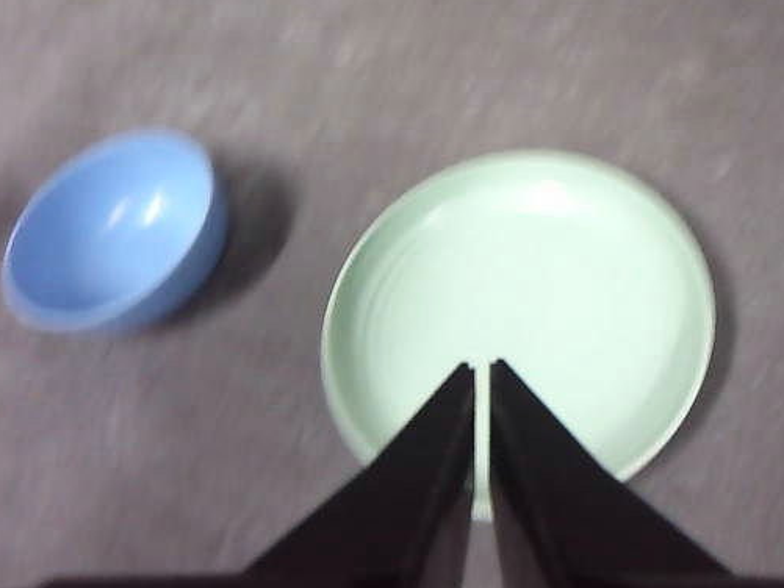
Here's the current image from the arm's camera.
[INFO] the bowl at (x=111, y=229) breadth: 13 cm
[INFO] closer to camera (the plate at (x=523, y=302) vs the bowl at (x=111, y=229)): The plate
